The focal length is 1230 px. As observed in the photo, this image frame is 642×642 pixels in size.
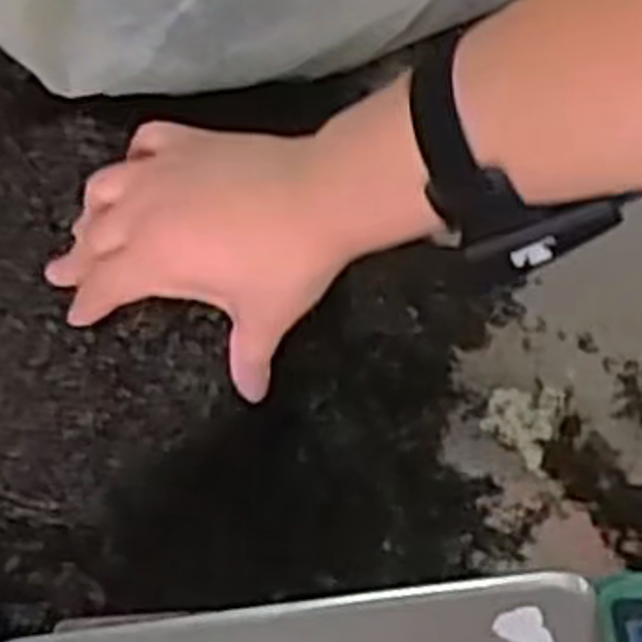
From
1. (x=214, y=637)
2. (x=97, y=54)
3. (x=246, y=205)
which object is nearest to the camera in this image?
(x=214, y=637)

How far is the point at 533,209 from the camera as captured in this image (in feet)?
1.608

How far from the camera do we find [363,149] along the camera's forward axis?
0.498 meters

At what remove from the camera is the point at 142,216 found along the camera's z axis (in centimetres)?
55.4

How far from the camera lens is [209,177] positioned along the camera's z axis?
54.2 centimetres

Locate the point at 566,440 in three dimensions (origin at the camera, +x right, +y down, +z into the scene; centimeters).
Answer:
(13.6, 6.6, 67.7)

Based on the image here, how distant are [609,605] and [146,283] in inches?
9.67

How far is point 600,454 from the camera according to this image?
0.673 m

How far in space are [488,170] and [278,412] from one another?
0.238m

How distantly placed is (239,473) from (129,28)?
0.239 meters

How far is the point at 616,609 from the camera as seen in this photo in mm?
486

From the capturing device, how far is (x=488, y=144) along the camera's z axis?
1.526 feet

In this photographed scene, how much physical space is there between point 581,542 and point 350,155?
10.80 inches

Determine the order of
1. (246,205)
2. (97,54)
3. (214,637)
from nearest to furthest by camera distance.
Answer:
(214,637), (246,205), (97,54)

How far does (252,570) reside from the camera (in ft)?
2.080

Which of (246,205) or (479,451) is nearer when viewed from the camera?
(246,205)

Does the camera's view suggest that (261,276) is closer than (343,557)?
Yes

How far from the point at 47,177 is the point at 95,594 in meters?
0.220

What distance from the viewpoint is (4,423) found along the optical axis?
0.608m

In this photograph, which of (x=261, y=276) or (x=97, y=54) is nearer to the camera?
(x=261, y=276)

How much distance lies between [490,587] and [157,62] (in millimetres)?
332

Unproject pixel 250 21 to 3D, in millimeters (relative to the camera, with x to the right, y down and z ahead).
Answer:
(-37, -156, 642)

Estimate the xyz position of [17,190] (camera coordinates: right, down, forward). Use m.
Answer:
(-0.159, -0.068, 0.645)
